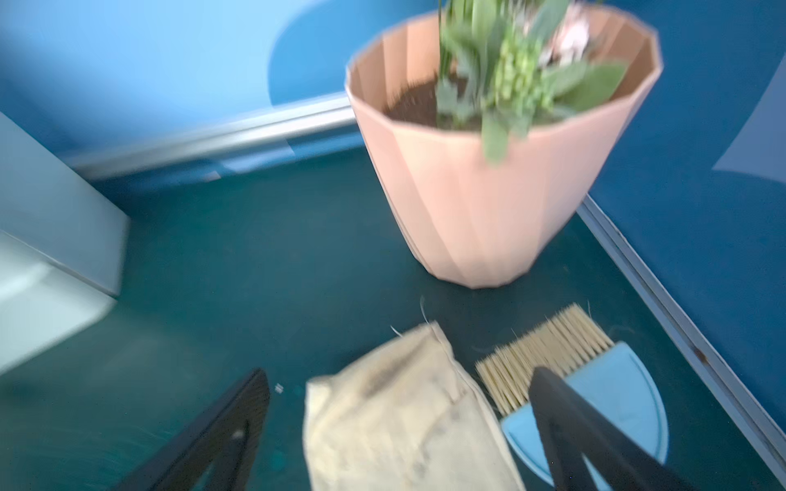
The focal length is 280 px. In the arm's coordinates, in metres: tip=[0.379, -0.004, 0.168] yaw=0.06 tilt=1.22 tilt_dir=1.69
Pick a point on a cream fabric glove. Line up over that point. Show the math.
Cream fabric glove: at (404, 416)
Going straight down, the gripper lands at: (425, 453)
Error right in the image: about -0.015 m
Error up in the image: about 0.022 m
Image right, in the arm's axes = (cos(yaw), sin(yaw)) = (cos(0.06), sin(0.06)) = (0.998, 0.060)
Image up, in the arm's axes = (-sin(yaw), cos(yaw)) = (-0.060, 0.998)
Move = error right * image right + error up * image up = -0.015 * (0.998, 0.060) + 0.022 * (-0.060, 0.998) = (-0.016, 0.021) m
Target = tip + move = (0.379, -0.004) + (-0.016, 0.021) = (0.363, 0.017) m
Distance to move = sqrt((-0.016)^2 + 0.021^2) = 0.026 m
Lined up before the move (within 0.02 m)? 0.026 >= 0.02, so no
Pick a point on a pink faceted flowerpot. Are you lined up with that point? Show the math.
Pink faceted flowerpot: at (489, 182)
Going straight down, the gripper lands at: (425, 453)
Error right in the image: about 0.055 m
Error up in the image: about 0.102 m
Image right, in the arm's axes = (cos(yaw), sin(yaw)) = (cos(0.06), sin(0.06)) = (0.998, 0.060)
Image up, in the arm's axes = (-sin(yaw), cos(yaw)) = (-0.060, 0.998)
Move = error right * image right + error up * image up = 0.055 * (0.998, 0.060) + 0.102 * (-0.060, 0.998) = (0.049, 0.105) m
Target = tip + move = (0.379, -0.004) + (0.049, 0.105) = (0.428, 0.101) m
Distance to move = sqrt(0.049^2 + 0.105^2) = 0.116 m
Lined up (within 0.02 m)? 0.116 >= 0.02, so no
